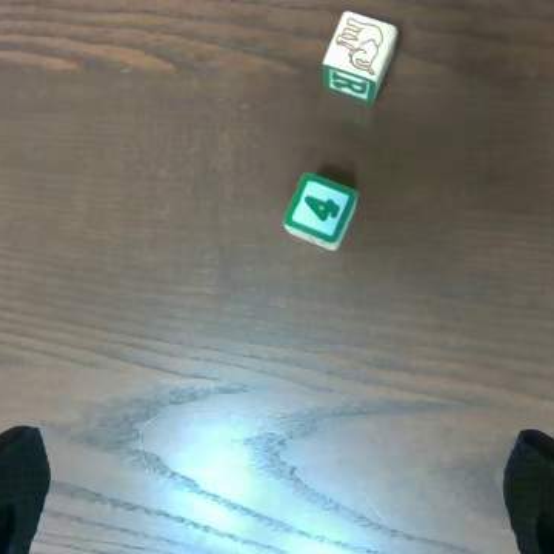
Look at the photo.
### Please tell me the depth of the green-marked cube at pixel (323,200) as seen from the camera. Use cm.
about 25.1 centimetres

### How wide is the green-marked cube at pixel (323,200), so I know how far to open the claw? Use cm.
about 3.0 centimetres

